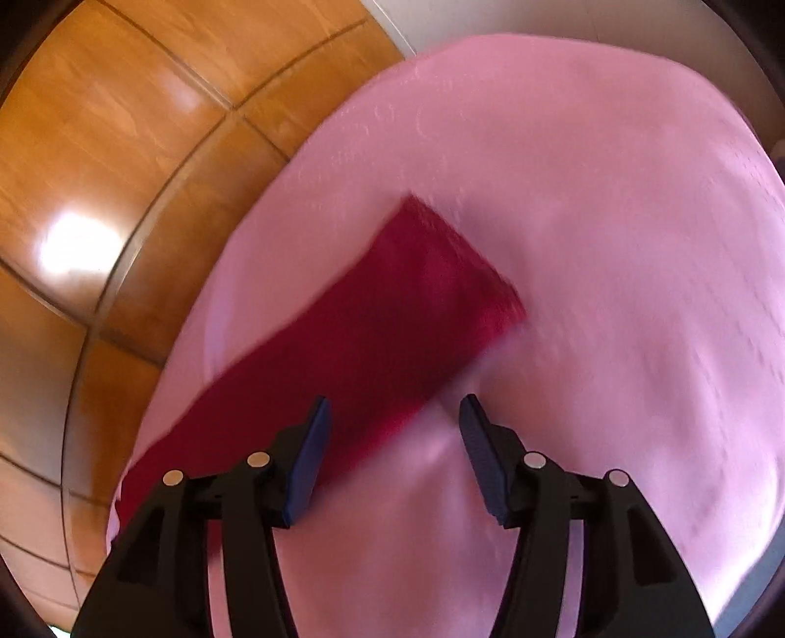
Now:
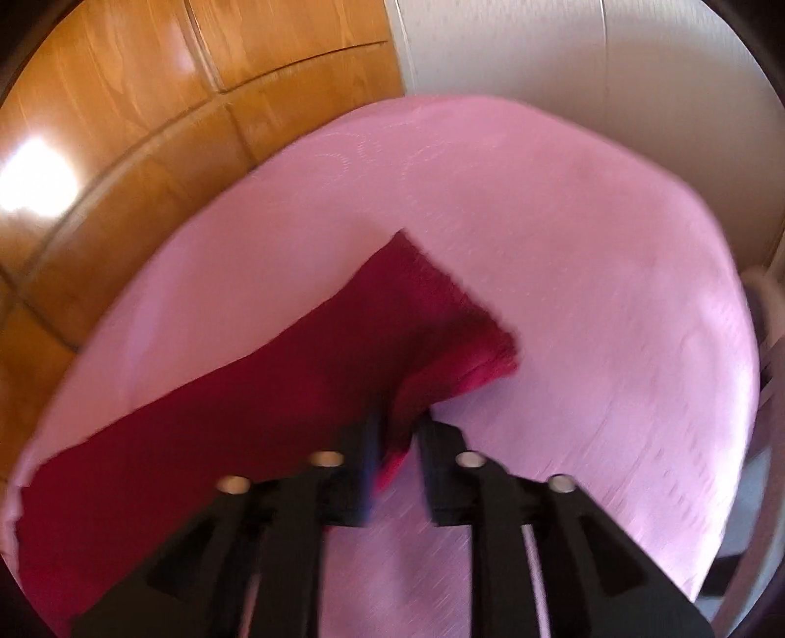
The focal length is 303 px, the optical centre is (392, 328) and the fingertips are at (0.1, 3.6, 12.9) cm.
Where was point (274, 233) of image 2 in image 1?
[317, 209]
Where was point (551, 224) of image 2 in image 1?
[562, 130]
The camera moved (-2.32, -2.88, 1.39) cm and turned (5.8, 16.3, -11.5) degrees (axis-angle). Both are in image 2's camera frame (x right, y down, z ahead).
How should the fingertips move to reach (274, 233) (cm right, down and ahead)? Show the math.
In image 1: (317, 209)
Lens distortion: too large to triangulate
Depth by eye ≈ 24.3 cm
Right of the camera ≈ -10.4 cm
Down from the camera ≈ -8.4 cm
From the fingertips = (right, down, depth) - fingertips = (-10.4, -8.4, 24.3) - (0.1, 3.6, 12.9) = (-10.5, -12.0, 11.4) cm
If I closed now, would that point be between the fingertips? no
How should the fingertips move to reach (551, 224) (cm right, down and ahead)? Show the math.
In image 1: (562, 130)
Lens distortion: too large to triangulate
Depth by eye ≈ 18.6 cm
Right of the camera ≈ 11.4 cm
Down from the camera ≈ -7.5 cm
From the fingertips = (right, down, depth) - fingertips = (11.4, -7.5, 18.6) - (0.1, 3.6, 12.9) = (11.3, -11.1, 5.7) cm
If I closed now, would that point be between the fingertips? no
